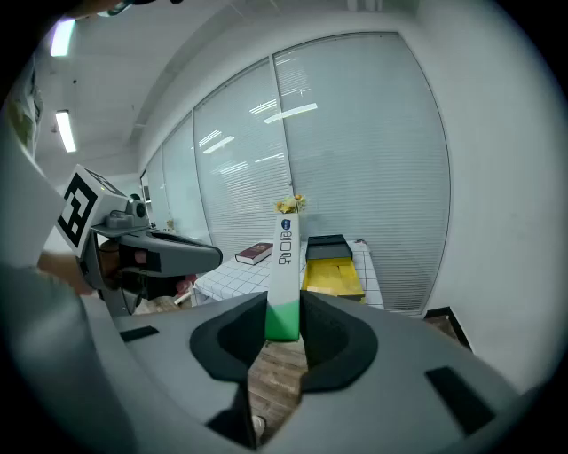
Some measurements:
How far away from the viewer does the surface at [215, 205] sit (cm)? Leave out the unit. 132.1
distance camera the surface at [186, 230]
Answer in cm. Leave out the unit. 173.0
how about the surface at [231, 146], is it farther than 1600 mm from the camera no
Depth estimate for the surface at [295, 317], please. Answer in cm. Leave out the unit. 8.4
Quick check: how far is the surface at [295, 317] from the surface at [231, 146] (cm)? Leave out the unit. 134.5
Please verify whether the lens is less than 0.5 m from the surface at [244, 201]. no
